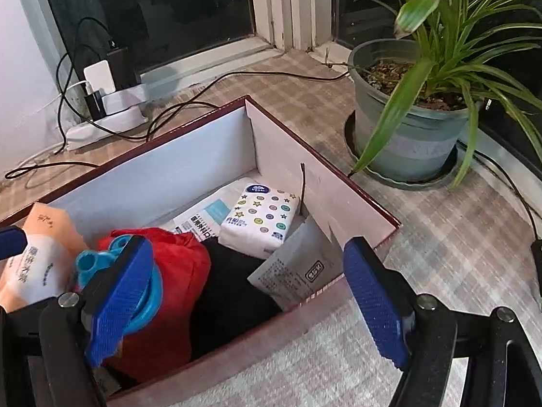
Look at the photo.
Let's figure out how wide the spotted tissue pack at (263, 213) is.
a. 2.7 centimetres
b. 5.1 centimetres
b.

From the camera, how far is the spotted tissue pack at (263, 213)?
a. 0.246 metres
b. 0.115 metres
a.

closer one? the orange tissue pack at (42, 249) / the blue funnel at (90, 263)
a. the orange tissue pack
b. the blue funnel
b.

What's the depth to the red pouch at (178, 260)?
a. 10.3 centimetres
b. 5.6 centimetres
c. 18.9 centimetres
c.

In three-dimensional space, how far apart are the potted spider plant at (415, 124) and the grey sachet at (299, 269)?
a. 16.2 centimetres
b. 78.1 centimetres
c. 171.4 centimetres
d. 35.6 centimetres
a.

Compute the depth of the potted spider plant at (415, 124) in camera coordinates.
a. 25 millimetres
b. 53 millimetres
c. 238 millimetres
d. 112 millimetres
c.

